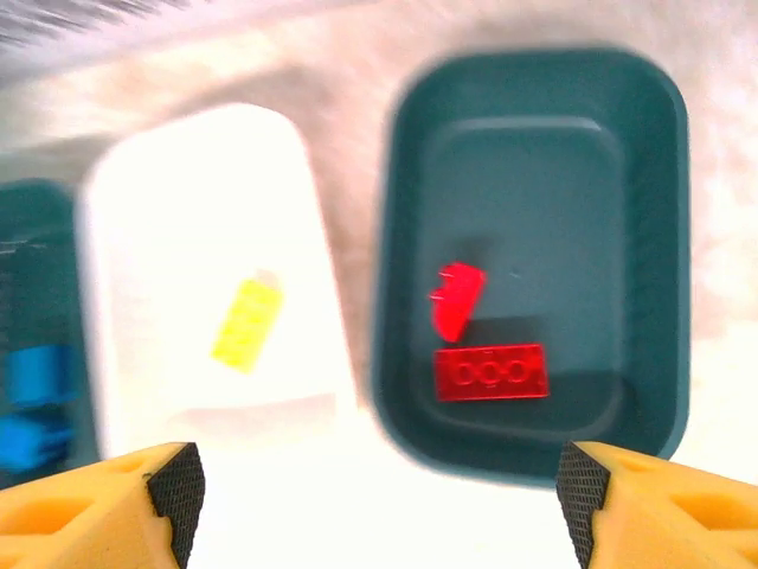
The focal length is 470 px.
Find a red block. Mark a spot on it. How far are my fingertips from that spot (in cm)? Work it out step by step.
Where the fingertips would meet: at (382, 465), depth: about 9.3 cm
Red block: at (482, 372), depth: about 29.0 cm
Ahead = object depth - fingertip depth = 29.0 - 9.3 = 19.7 cm
Right of the fingertips: about 6.4 cm
Down from the fingertips: about 1.6 cm
Distance = sqrt(ahead^2 + right^2 + down^2) = sqrt(19.7^2 + 6.4^2 + 1.6^2) = 20.8 cm
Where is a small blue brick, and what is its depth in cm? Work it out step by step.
Pixel: (32, 443)
Edges: (36, 417), (36, 467)
Apparent span = 467 - 417 = 50 px
Actual span: about 3.6 cm
Distance from the camera = focal length * actual span / apparent span = 470 * 3.6 / 50 = 33.8 cm
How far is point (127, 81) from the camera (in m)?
0.41
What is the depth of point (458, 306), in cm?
29.0
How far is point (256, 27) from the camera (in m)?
0.39
